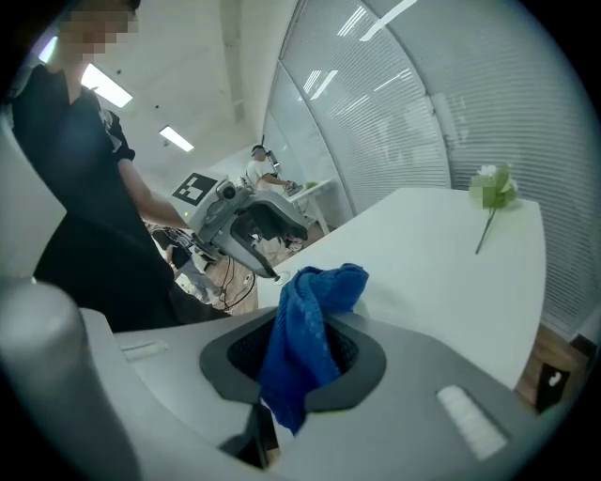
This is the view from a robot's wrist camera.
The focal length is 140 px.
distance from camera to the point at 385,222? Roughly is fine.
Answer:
The depth is 43 cm.
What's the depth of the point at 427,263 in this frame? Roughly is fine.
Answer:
Maybe 23 cm.
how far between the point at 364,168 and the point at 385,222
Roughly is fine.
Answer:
About 93 cm, straight-line.
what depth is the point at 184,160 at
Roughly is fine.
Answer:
The depth is 270 cm.
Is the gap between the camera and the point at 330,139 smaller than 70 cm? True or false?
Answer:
False
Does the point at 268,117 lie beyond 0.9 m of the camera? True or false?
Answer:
True
